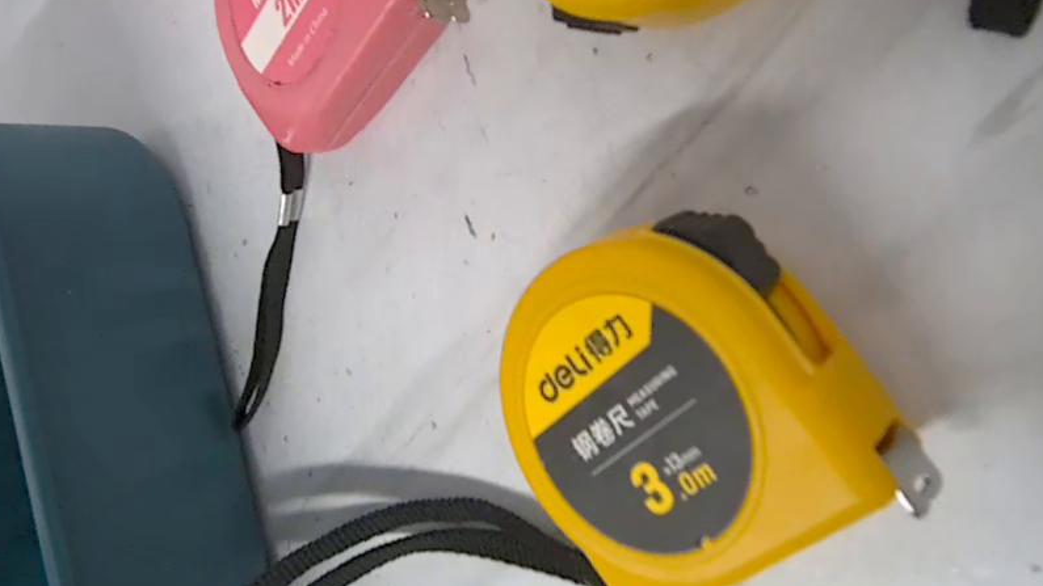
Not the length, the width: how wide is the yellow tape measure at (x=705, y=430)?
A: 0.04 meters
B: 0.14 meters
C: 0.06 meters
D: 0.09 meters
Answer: C
